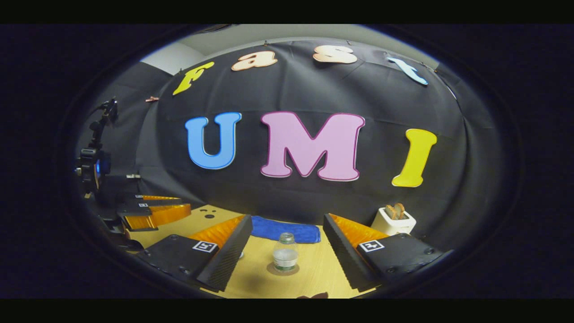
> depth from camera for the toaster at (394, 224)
Approx. 44.8 cm.
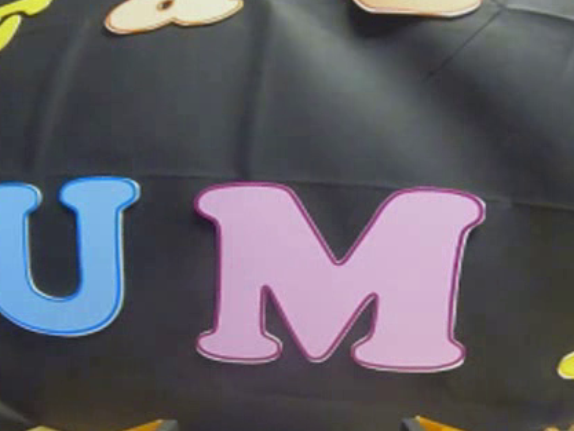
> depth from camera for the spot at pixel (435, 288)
Approx. 61.4 cm.
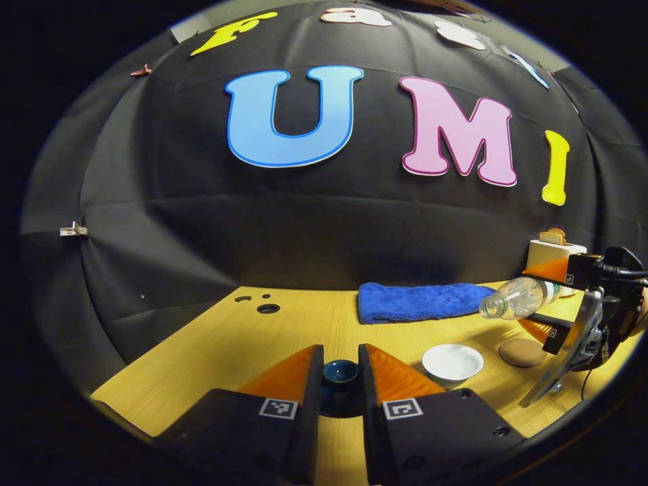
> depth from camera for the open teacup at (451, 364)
Approx. 18.4 cm.
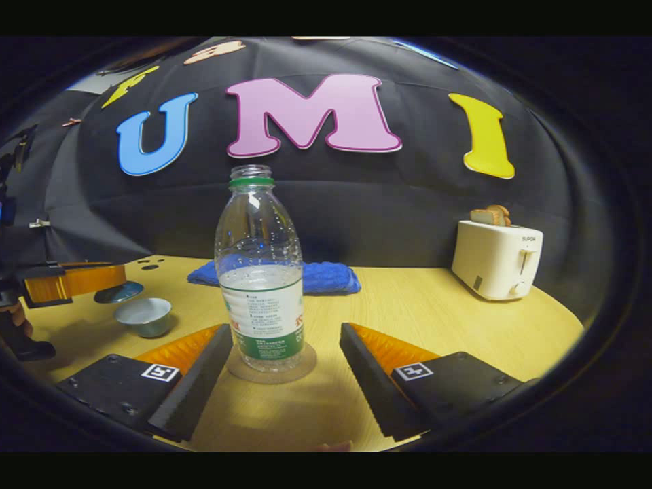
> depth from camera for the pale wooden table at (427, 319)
Approx. 33.3 cm.
